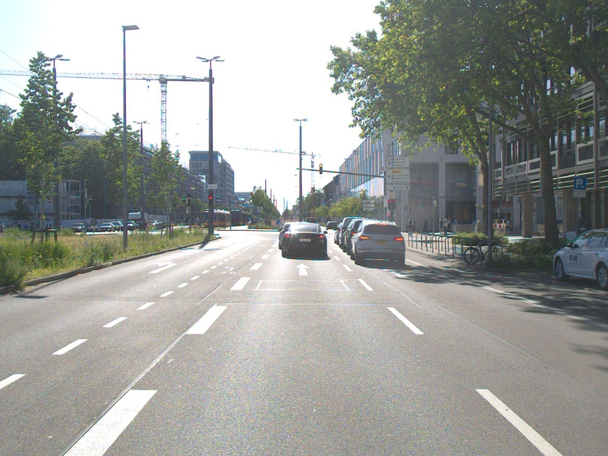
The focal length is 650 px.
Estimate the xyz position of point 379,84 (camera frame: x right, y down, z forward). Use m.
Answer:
(3.68, -6.66, 31.70)

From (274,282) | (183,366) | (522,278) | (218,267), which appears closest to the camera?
(183,366)

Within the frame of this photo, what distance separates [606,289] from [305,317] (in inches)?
358

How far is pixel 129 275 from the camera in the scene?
59.3 feet

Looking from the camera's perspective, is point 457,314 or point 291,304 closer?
point 457,314

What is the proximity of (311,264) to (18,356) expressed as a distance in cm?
1659

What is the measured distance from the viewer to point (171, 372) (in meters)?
6.68

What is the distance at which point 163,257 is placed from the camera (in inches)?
1025

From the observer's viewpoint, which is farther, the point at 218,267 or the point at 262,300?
the point at 218,267

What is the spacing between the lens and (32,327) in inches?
369

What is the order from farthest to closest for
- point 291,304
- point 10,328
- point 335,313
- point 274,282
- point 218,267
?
point 218,267 → point 274,282 → point 291,304 → point 335,313 → point 10,328

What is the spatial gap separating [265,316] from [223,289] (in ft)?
14.6

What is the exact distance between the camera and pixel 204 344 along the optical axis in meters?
8.17

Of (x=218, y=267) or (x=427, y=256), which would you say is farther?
(x=427, y=256)

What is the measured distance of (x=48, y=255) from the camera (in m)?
19.1

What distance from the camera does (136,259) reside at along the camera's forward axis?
78.6 ft

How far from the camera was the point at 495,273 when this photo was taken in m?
21.4

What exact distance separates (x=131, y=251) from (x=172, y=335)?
678 inches

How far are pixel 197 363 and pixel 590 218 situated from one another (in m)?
42.8

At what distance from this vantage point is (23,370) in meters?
6.66

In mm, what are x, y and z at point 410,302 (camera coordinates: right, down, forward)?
(2106, 1397, 12833)

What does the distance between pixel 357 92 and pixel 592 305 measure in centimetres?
2235

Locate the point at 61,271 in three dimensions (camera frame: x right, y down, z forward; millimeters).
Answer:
(-6303, 1089, 17092)
